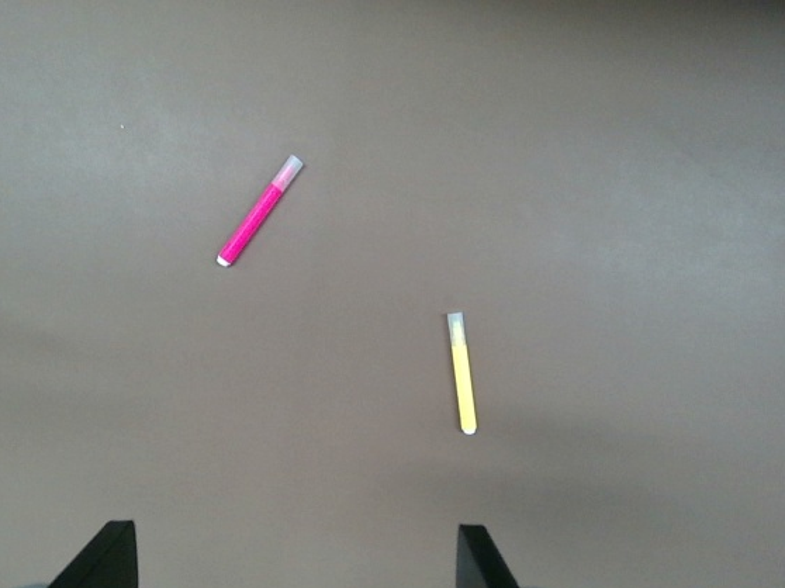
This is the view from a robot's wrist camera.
[request] What's the distance to the yellow pen at (462,372) from the camera position (cm)? Use a full sentence.
[reply] From where the picture was taken, the yellow pen at (462,372) is about 58.1cm away.
[request] I'm trying to aim at the magenta pen at (259,211) — tell me the sideways and up/down shift. Give it in cm. Use a full sentence.
[reply] The end effector points straight at the magenta pen at (259,211) after shifting 6.6cm left and 14.4cm up.
[request] Is the magenta pen at (259,211) still farther away than 62cm along the line the tool tip is pointing? Write 1 for yes and 0 for no.
[reply] 0
